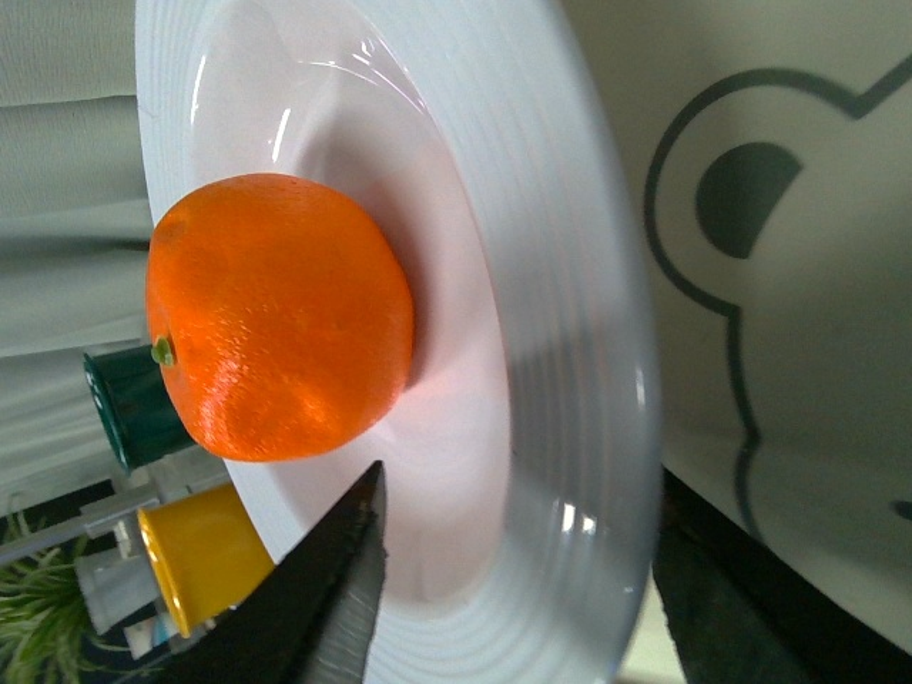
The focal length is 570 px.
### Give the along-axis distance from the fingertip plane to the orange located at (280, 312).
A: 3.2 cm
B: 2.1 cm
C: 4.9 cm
A

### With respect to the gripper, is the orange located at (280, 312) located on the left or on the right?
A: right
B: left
B

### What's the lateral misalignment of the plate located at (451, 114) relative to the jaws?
0.9 cm to the left

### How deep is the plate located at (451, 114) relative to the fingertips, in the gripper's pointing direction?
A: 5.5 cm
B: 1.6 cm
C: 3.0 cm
B

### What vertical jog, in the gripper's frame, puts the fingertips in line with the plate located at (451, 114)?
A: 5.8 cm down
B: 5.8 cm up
B

